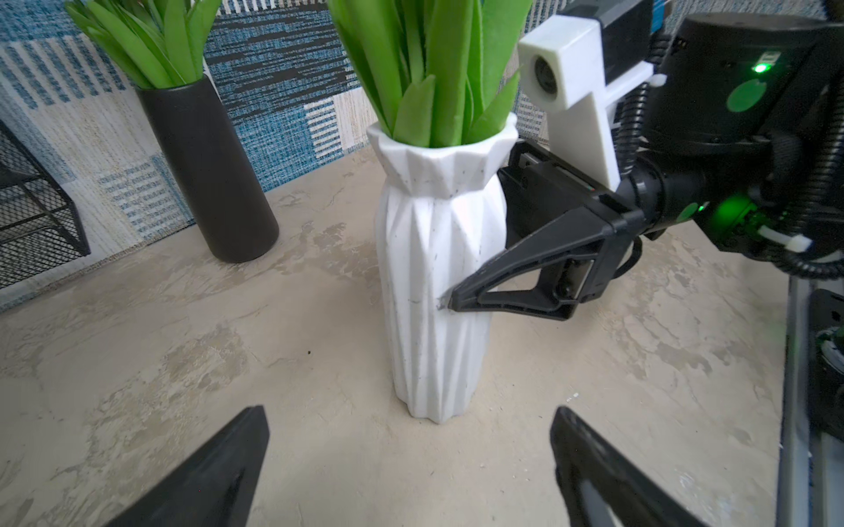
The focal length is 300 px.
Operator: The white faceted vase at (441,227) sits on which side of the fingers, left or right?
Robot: From what I can see, right.
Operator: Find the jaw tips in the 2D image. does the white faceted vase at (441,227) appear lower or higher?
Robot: The white faceted vase at (441,227) is higher in the 2D image.
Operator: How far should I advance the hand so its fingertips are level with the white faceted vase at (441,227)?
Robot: Around 3.1 inches to go.
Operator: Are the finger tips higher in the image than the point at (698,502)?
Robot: Yes.
